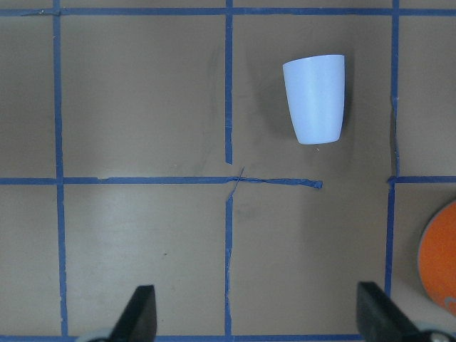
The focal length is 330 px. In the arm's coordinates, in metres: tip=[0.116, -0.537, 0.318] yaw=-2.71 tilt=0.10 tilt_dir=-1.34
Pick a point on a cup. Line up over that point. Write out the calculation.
Cup: pixel (314, 78)
Spot straight below the gripper: (235, 210)
Offset right in the picture ≈ 0.100 m
Offset up in the picture ≈ 0.169 m
Picture right, in the arm's axes = (cos(yaw), sin(yaw)) = (cos(-2.71), sin(-2.71)) = (-0.908, -0.418)
Picture up, in the arm's axes = (-sin(yaw), cos(yaw)) = (0.418, -0.908)
Move = offset right × picture right + offset up × picture up = 0.100 × (-0.908, -0.418) + 0.169 × (0.418, -0.908) = (-0.020, -0.195) m
Goal = tip + move = (0.116, -0.537) + (-0.020, -0.195) = (0.096, -0.732) m
Length of the move = √((-0.020)² + (-0.195)²) = 0.196 m
Lined up before the move (within 0.02 m)? 0.196 ≥ 0.02, so no
